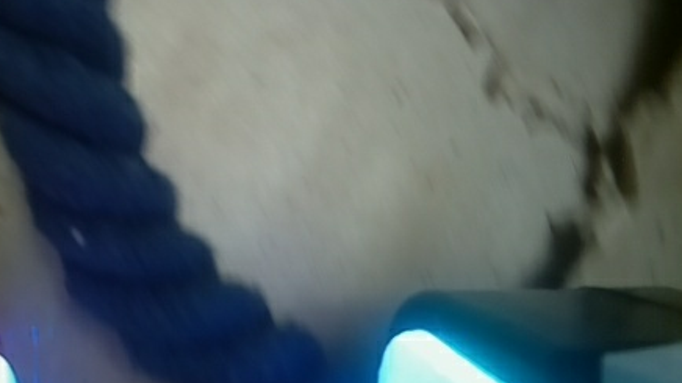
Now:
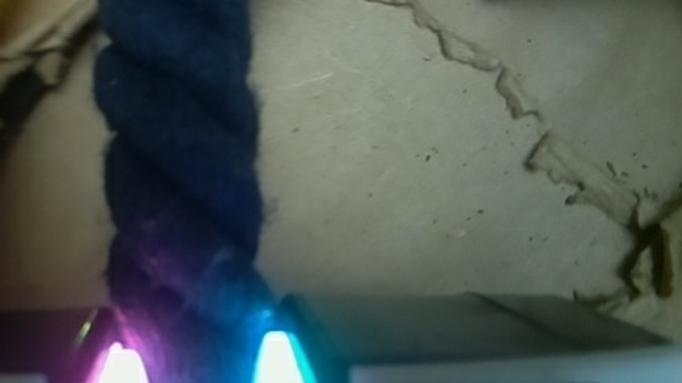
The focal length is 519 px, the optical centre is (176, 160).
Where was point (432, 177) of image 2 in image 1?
[402, 115]
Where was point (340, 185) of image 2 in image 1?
[313, 135]
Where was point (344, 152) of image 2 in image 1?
[312, 97]
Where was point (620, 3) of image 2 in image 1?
out of view
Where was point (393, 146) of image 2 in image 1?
[360, 85]
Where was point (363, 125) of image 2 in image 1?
[327, 65]
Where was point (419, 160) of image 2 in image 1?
[388, 97]
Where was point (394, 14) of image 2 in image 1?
out of view
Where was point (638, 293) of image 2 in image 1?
[601, 203]
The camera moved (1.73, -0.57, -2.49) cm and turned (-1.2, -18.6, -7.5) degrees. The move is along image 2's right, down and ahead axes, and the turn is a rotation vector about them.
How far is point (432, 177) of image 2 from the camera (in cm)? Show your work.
In image 1: (402, 115)
Lens distortion: small
Corrected for the turn = (402, 115) rotated by (1.2, 18.6, 7.5) degrees = (652, 142)
Disparity in x = 652 - 432 = 220 px
Pixels from centre = 652 - 176 = 476 px
Depth = (focal length * move right - pixels from centre * move ahead) / disparity = (519 * 1.73 - 476 * (-2.49)) / 220 = (897.87 - (-1185.24)) / 220 = 2083.11 / 220 = 9.5 cm
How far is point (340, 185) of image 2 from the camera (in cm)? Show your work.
In image 1: (313, 135)
Lens distortion: small
Corrected for the turn = (313, 135) rotated by (1.2, 18.6, 7.5) degrees = (521, 152)
Disparity in x = 521 - 340 = 181 px
Pixels from centre = 521 - 176 = 345 px
Depth = (focal length * move right - pixels from centre * move ahead) / disparity = (519 * 1.73 - 345 * (-2.49)) / 181 = (897.87 - (-859.05)) / 181 = 1756.92 / 181 = 9.7 cm
